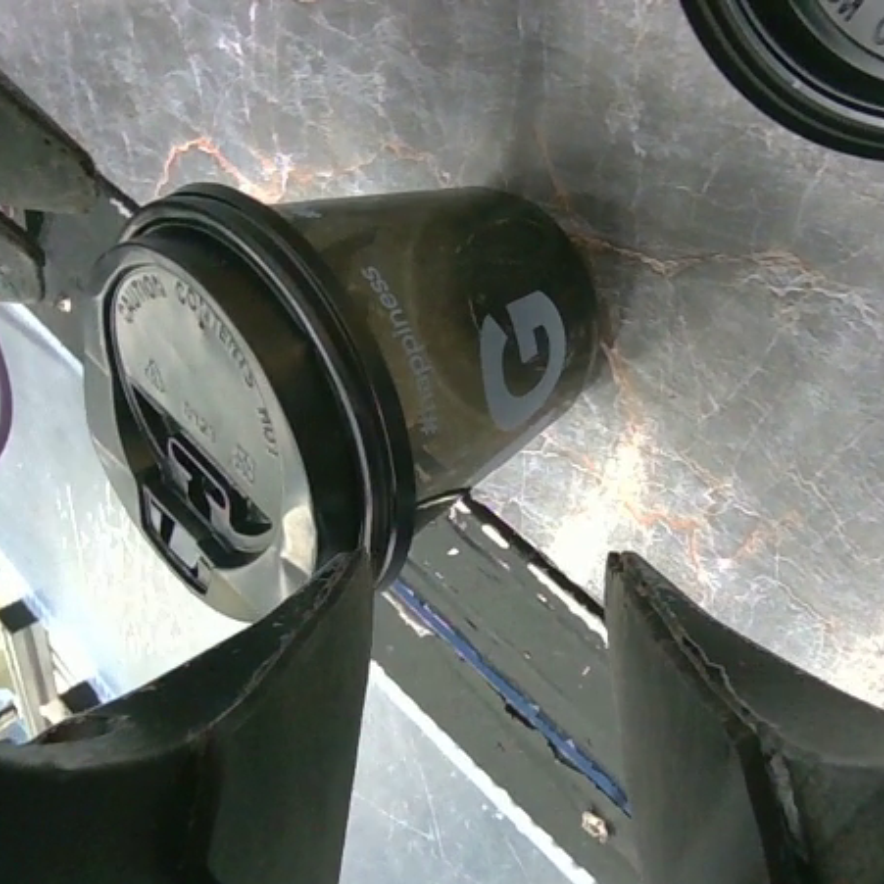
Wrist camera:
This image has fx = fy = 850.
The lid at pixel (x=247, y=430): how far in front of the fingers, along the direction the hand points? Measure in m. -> 0.021 m.
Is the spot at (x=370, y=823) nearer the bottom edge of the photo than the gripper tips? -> Yes.
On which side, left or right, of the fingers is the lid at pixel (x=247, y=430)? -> Left.
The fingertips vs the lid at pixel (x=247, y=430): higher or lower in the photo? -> Lower.
